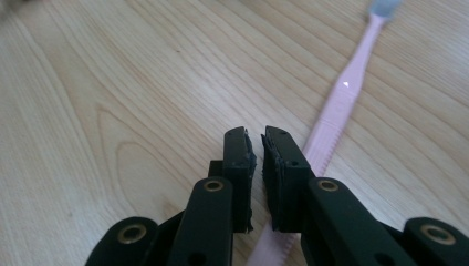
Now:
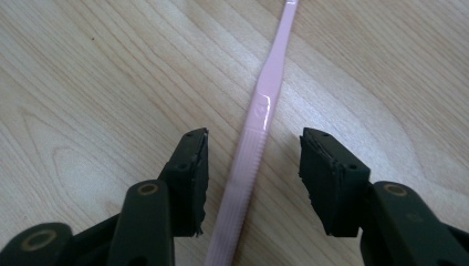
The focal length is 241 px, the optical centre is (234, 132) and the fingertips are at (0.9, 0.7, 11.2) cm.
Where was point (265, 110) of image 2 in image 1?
[343, 108]
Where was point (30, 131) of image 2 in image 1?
[101, 125]
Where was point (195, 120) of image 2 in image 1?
[271, 120]
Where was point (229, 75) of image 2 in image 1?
[307, 83]
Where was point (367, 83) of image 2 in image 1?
[455, 95]
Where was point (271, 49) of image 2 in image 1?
[349, 63]
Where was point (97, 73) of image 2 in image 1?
[177, 78]
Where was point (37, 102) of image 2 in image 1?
[114, 100]
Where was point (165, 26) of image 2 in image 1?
[246, 43]
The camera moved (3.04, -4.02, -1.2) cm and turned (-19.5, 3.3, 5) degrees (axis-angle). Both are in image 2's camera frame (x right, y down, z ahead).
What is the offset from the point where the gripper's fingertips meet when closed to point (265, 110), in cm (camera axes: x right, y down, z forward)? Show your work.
Same point in image 1: (343, 108)
Lens distortion: small
With the camera's turn undone = (343, 108) rotated by (19.5, -3.3, -5) degrees = (331, 10)
Shift in y = 10 - 110 = -100 px
Pixels from centre = 10 - 132 = -122 px
Depth = (focal length * move down - pixels from centre * move ahead) / shift = (241 * (-4.02) - (-122) * (-1.2)) / (-100) = (-968.82 - 146.4) / (-100) = -1115.22 / (-100) = 11.2 cm
Right of the camera = (x - centre x) * depth / focal length = (265 - 234) * 11.2 / 241 = 1.4 cm
Down from the camera = (y - centre y) * depth / focal length = (110 - 132) * 11.2 / 241 = -1.0 cm
From the fingertips = (right, down, depth) - fingertips = (1.4, -1.0, 11.2) - (0.9, 0.7, 11.2) = (0.5, -1.7, 0.0) cm
Between the fingers? maybe
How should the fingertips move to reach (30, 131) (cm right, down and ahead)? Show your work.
Same point in image 1: (101, 125)
Lens distortion: small
With the camera's turn undone = (101, 125) rotated by (19.5, -3.3, -5) degrees = (69, 51)
Shift in y = 51 - 131 = -80 px
Pixels from centre = 51 - 132 = -81 px
Depth = (focal length * move down - pixels from centre * move ahead) / shift = (241 * (-4.02) - (-81) * (-1.2)) / (-80) = (-968.82 - 97.2) / (-80) = -1066.02 / (-80) = 13.3 cm
Right of the camera = (x - centre x) * depth / focal length = (30 - 234) * 13.3 / 241 = -11.3 cm
Down from the camera = (y - centre y) * depth / focal length = (131 - 132) * 13.3 / 241 = -0.1 cm
From the fingertips = (right, down, depth) - fingertips = (-11.3, -0.1, 13.3) - (0.9, 0.7, 11.2) = (-12.2, -0.8, 2.1) cm
Between the fingers? no
